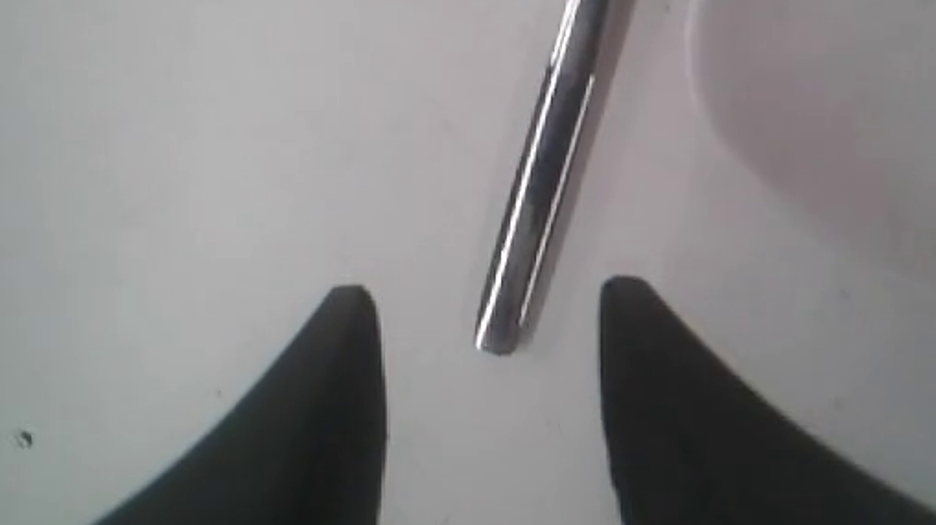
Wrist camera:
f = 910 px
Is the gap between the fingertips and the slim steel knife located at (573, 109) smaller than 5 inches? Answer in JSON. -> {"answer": true}
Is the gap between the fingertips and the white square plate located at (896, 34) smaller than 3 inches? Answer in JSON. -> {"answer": false}
